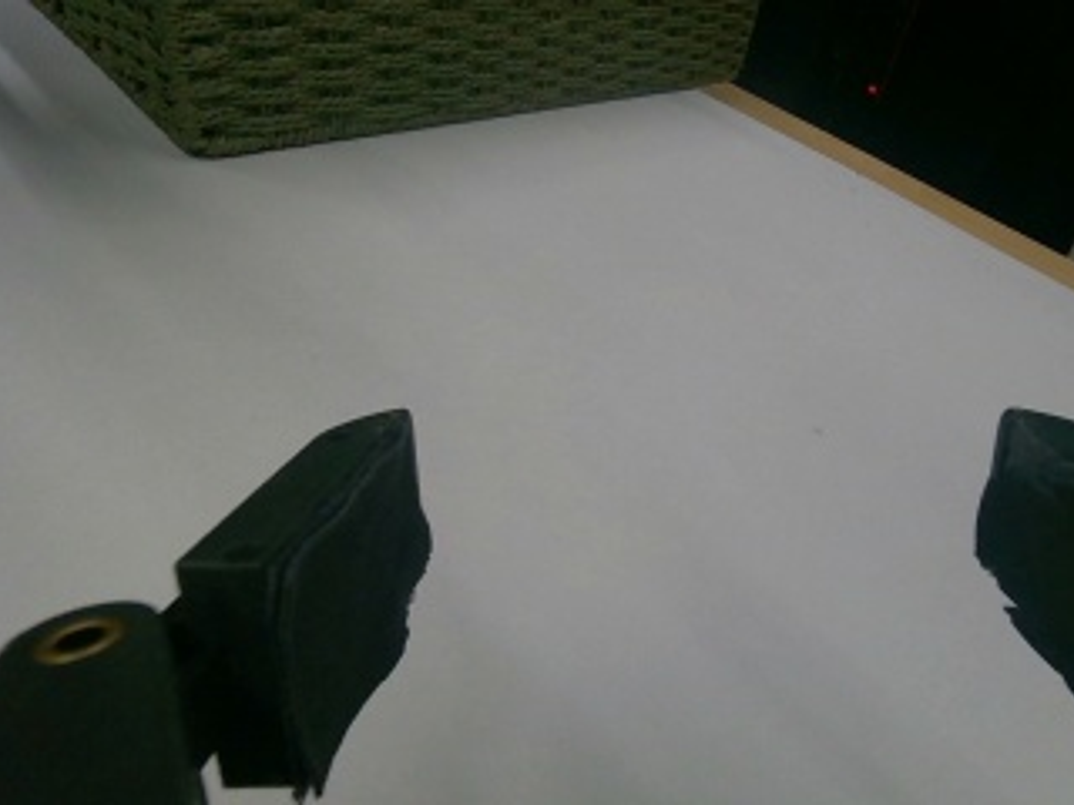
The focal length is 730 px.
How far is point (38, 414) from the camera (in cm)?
19.2
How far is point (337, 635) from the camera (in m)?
0.07
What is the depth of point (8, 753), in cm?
4.9
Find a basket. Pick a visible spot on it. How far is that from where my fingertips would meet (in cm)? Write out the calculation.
Where the fingertips would meet: pixel (693, 458), depth: about 11.2 cm
Basket: pixel (253, 75), depth: about 30.0 cm
Ahead = object depth - fingertip depth = 30.0 - 11.2 = 18.8 cm
Right of the fingertips: about -16.7 cm
Down from the fingertips: about -14.5 cm
Distance = sqrt(ahead^2 + right^2 + down^2) = sqrt(18.8^2 + (-16.7)^2 + (-14.5)^2) = 29.0 cm
